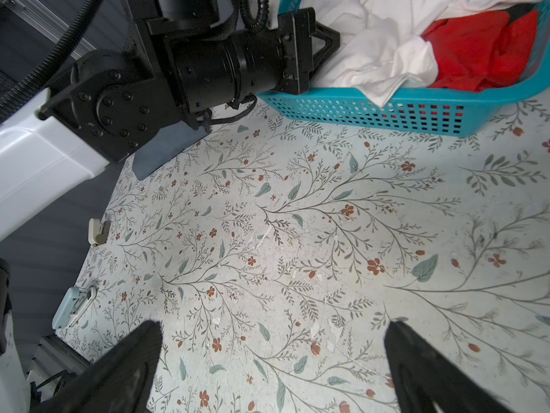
What's the range from the camera to point (31, 307)?
60.0 centimetres
Now find how far point (529, 161) is from point (159, 194).
63.1 centimetres
Compute the depth of point (373, 34) in camera coordinates.
27.0 centimetres
Let me know the depth of point (529, 161).
23.6 centimetres
closest to cam between point (209, 320) and point (150, 220)?
point (209, 320)
Estimate how far from the lens point (159, 194) is.
55.9 centimetres
